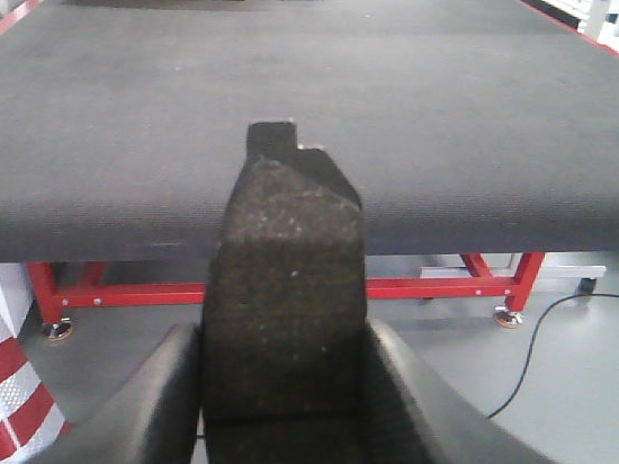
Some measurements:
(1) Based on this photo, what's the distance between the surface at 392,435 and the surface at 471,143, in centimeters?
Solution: My estimate is 73.4 cm.
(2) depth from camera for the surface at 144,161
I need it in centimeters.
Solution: The camera is 68.5 cm from the surface at 144,161.
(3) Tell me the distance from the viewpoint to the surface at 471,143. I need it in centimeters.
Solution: Its depth is about 77.7 cm.
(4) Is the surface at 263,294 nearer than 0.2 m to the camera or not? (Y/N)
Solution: Y
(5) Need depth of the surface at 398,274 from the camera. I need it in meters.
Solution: Somewhere near 1.660 m.
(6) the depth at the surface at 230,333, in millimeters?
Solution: Approximately 107 mm.
